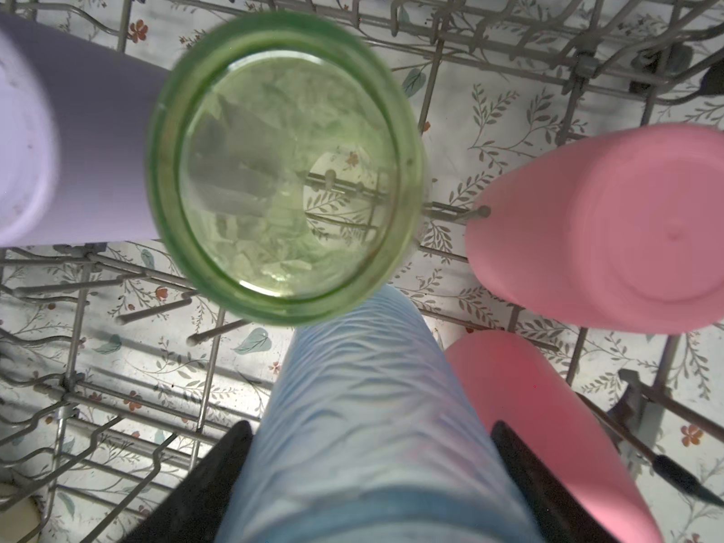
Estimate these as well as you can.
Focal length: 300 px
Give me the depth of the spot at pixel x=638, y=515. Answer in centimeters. Approx. 9.3 centimeters
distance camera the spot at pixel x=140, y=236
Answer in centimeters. Approx. 13.5 centimeters
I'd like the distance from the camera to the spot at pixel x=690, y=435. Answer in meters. Approx. 0.224 meters
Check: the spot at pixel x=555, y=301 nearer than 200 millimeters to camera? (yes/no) Yes
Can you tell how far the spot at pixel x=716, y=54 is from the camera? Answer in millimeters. Approx. 145 millimeters
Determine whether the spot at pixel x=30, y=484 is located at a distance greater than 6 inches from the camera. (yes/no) Yes
